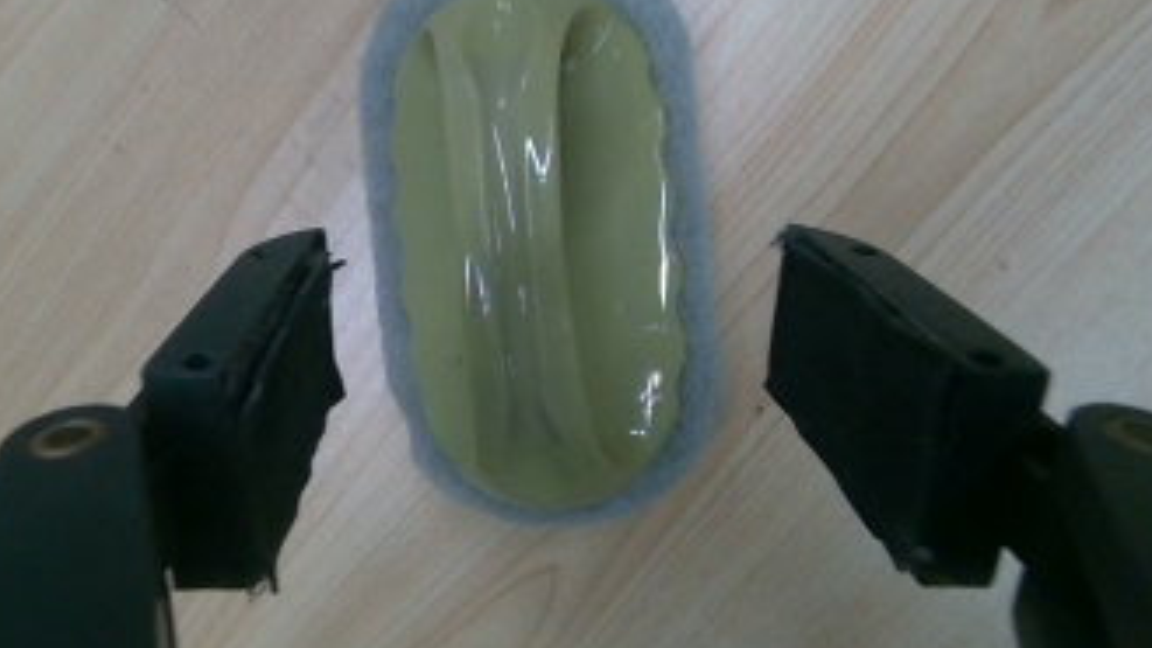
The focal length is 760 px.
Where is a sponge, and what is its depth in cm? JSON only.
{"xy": [530, 148], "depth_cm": 15.2}
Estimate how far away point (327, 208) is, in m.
0.21
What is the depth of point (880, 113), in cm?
18.0
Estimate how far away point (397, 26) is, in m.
0.20
